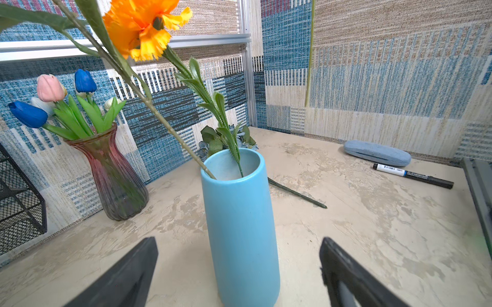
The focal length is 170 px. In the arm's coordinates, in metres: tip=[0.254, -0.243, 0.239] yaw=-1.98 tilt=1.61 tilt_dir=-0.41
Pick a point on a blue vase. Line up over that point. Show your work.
Blue vase: pixel (241, 226)
Where the gripper would land: below the image
Offset right in the image: about -0.001 m
Offset up in the image: about 0.064 m
Image right, in the arm's axes = (cos(yaw), sin(yaw)) = (cos(-1.98), sin(-1.98)) = (-0.398, -0.917)
Image up, in the arm's axes = (-sin(yaw), cos(yaw)) = (0.917, -0.398)
Move = offset right * image right + offset up * image up = -0.001 * (-0.398, -0.917) + 0.064 * (0.917, -0.398) = (0.059, -0.025) m
Target = tip + move = (0.254, -0.243) + (0.059, -0.025) = (0.313, -0.268) m
Distance to move = sqrt(0.059^2 + (-0.025)^2) = 0.064 m
Already lined up (within 0.02 m)? 0.064 >= 0.02, so no
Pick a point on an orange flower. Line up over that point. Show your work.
Orange flower: pixel (143, 26)
Where the gripper would land: below the image
Offset right in the image: about -0.052 m
Offset up in the image: about 0.090 m
Image right, in the arm's axes = (cos(yaw), sin(yaw)) = (cos(-1.98), sin(-1.98)) = (-0.398, -0.917)
Image up, in the arm's axes = (-sin(yaw), cos(yaw)) = (0.917, -0.398)
Move = offset right * image right + offset up * image up = -0.052 * (-0.398, -0.917) + 0.090 * (0.917, -0.398) = (0.103, 0.012) m
Target = tip + move = (0.254, -0.243) + (0.103, 0.012) = (0.357, -0.231) m
Distance to move = sqrt(0.103^2 + 0.012^2) = 0.104 m
Already lined up (within 0.02 m)? 0.104 >= 0.02, so no
